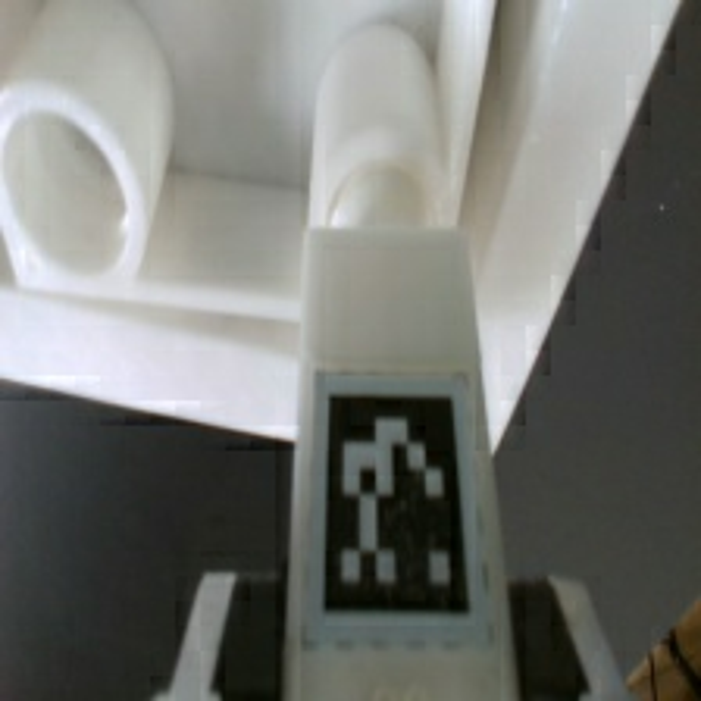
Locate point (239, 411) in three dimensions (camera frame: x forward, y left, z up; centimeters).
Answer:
(13.9, 3.3, -1.1)

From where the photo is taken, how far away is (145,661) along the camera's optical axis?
0.274 meters

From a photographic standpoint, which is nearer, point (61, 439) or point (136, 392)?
point (136, 392)

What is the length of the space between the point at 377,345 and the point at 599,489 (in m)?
0.166

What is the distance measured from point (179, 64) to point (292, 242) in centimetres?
3.7

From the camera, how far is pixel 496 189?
0.369 feet

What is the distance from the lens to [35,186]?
0.380 feet

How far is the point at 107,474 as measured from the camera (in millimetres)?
201

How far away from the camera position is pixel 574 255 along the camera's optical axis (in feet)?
0.382

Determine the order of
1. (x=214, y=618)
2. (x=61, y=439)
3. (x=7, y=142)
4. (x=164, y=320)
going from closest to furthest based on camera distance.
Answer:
(x=214, y=618)
(x=7, y=142)
(x=164, y=320)
(x=61, y=439)

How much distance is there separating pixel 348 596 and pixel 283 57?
0.085 m

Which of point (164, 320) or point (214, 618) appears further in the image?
point (164, 320)

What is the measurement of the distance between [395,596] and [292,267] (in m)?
0.074

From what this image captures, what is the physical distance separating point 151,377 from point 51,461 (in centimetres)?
9.4

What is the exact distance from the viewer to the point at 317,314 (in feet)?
0.257

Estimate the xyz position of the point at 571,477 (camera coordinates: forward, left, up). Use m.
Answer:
(0.203, -0.088, -0.030)

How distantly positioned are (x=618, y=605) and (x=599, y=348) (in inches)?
4.63

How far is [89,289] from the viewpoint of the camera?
0.395 ft

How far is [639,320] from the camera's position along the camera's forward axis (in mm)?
166

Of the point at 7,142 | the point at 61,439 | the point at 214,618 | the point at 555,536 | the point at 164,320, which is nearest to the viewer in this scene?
the point at 214,618

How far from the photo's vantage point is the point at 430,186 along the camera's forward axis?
0.346 feet

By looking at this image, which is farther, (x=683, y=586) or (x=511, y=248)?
(x=683, y=586)

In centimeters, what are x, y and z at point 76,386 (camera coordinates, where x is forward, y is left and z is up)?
(13.4, 7.5, -0.6)
